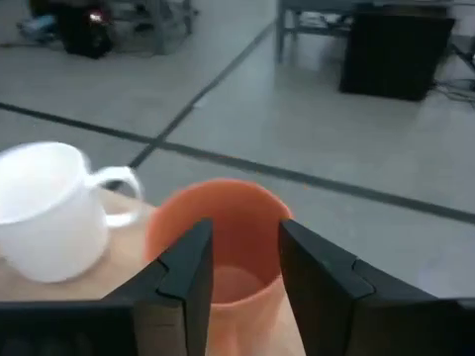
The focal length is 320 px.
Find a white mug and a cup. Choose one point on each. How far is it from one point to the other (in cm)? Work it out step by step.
White mug: at (28, 199), depth ≈ 23.1 cm
Cup: at (242, 208), depth ≈ 20.4 cm
Difference in the image plane ≈ 15.4 cm
Depth difference = 23.1 - 20.4 = 2.7 cm
Total distance = sqrt(difference in the image plane^2 + depth difference^2) = sqrt(15.4^2 + 2.7^2) = 15.6 cm
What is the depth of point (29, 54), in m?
3.223
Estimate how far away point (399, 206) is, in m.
1.509
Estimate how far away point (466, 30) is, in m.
2.872
